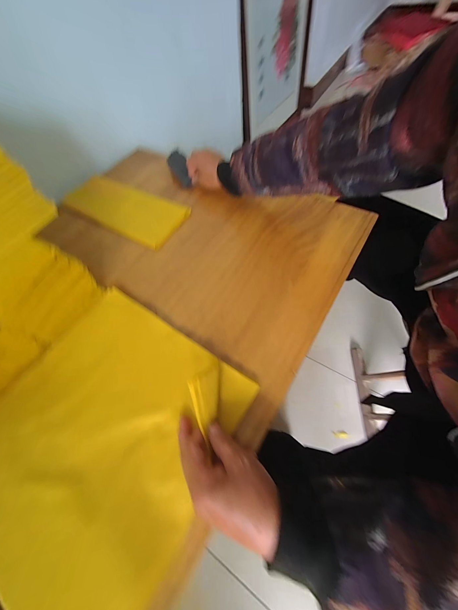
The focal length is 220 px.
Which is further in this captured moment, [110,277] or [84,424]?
[110,277]

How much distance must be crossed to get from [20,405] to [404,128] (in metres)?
0.540

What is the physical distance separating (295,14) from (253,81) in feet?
1.344

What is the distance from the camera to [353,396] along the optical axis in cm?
66.6

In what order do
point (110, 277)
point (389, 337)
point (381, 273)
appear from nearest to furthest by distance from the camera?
point (110, 277)
point (381, 273)
point (389, 337)

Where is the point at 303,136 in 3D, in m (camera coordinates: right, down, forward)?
(0.100, -0.225, 0.297)

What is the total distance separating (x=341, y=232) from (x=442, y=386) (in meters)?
0.280

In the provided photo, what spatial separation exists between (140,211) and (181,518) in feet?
1.713

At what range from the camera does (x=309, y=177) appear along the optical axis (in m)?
0.318

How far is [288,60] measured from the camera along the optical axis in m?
1.169

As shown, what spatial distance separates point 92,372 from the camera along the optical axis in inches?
11.91

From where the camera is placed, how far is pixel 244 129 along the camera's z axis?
1.389 metres

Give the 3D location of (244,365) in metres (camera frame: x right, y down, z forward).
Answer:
(0.022, 0.086, 0.305)

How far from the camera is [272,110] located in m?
1.289

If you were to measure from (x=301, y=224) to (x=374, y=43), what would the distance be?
245.0 cm

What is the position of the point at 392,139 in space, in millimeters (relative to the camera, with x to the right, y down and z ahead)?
(155, -157, 213)

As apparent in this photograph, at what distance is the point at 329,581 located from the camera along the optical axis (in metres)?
0.158

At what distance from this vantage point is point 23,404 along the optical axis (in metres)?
0.286

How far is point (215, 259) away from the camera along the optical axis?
0.408 metres

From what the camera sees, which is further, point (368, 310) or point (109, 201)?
point (368, 310)

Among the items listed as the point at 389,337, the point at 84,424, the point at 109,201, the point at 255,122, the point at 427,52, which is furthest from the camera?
the point at 255,122

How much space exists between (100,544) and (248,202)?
21.86 inches

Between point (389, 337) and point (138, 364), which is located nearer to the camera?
point (138, 364)
